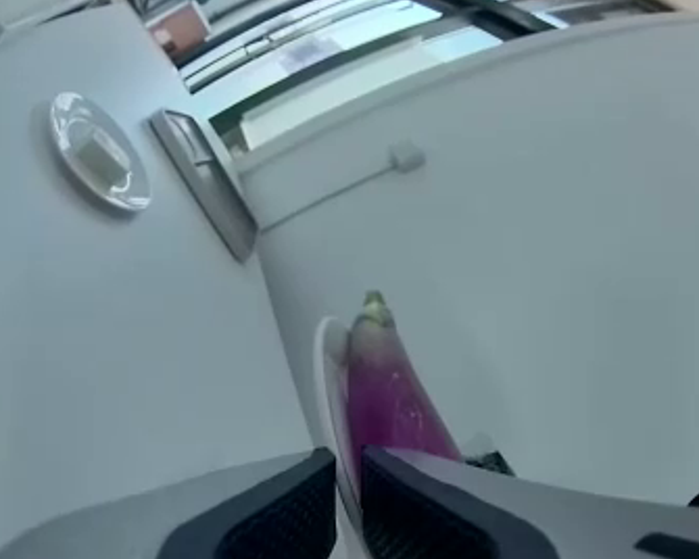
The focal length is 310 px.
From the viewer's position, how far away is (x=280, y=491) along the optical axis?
0.235 ft

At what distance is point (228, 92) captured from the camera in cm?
207.2

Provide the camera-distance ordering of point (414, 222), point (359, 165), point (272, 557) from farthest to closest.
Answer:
point (359, 165), point (414, 222), point (272, 557)

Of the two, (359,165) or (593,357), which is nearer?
(593,357)

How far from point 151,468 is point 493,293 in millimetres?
748

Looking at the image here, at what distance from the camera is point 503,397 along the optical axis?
24.93 inches

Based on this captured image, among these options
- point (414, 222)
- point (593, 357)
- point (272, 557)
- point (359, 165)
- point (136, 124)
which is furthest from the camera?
point (359, 165)

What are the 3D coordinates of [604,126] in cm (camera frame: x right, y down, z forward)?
(86.5, -53.1, 86.6)

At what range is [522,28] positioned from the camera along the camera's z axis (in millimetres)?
1572

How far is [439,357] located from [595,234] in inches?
21.48

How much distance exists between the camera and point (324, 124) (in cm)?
108.9

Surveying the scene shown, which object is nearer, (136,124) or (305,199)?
(136,124)

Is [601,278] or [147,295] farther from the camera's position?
[601,278]

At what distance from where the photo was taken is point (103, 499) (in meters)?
0.138

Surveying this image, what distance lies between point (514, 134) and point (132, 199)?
3.476 ft

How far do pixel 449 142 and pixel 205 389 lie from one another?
0.979m

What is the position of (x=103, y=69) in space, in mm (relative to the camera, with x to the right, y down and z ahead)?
(-377, -333, 367)

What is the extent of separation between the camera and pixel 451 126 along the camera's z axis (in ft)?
3.243

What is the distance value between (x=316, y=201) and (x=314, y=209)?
0.105 ft

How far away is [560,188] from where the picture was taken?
809 millimetres

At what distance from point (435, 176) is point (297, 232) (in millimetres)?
444

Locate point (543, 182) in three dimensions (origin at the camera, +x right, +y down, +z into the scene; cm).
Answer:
(56.2, -28.6, 83.0)

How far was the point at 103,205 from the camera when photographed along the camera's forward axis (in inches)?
10.77
